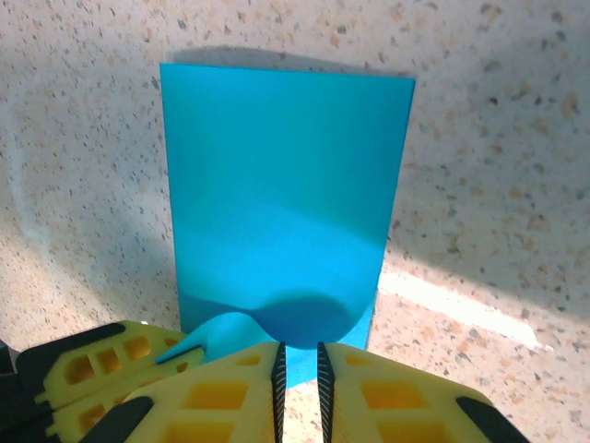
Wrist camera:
Of the spot at pixel x=248, y=283 and the paper at pixel x=287, y=185, the one in front from the camera's view is the paper at pixel x=287, y=185.
In camera coordinates, the spot at pixel x=246, y=318 has a depth of 15.9 cm.
From the spot at pixel x=193, y=370 to the paper at pixel x=287, y=185 it is 7.4 cm.
The depth at the spot at pixel x=270, y=118 is 12.5 cm.
